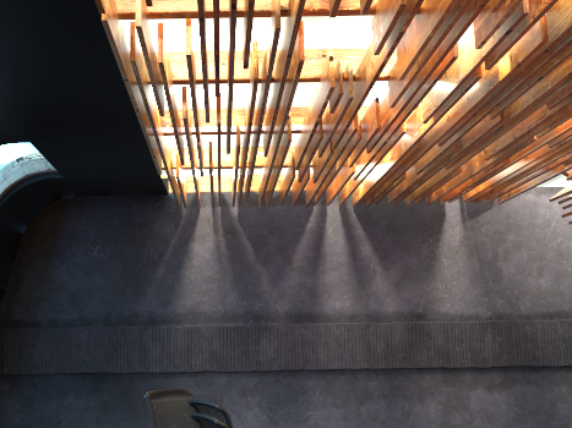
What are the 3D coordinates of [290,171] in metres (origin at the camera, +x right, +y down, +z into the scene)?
(0.04, -0.37, 9.34)

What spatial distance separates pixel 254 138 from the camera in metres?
7.83

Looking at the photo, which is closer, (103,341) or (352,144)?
(352,144)

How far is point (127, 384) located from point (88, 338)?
60 cm

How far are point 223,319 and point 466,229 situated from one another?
2662 millimetres

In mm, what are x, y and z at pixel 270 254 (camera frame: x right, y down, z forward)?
(-170, 409, 11225)

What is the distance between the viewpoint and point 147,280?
11.1 meters

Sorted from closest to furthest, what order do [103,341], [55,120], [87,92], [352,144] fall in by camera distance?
[87,92] → [55,120] → [352,144] → [103,341]

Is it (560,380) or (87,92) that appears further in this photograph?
(560,380)

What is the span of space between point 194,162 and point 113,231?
2.93 metres

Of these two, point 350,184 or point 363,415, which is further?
point 363,415

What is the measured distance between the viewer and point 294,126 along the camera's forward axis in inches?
316

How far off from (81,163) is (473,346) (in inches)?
181

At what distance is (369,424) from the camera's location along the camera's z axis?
11096mm

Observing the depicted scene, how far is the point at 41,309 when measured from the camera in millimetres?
11025

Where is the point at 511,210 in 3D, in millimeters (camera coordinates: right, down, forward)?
(2322, -52, 11430)

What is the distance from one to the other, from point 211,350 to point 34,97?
514cm

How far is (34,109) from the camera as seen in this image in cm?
676

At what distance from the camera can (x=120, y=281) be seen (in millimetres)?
11109

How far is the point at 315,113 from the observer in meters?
6.80

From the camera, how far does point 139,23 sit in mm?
4572

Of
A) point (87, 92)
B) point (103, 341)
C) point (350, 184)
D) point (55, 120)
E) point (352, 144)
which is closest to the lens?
point (87, 92)

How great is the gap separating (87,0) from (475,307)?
24.6ft
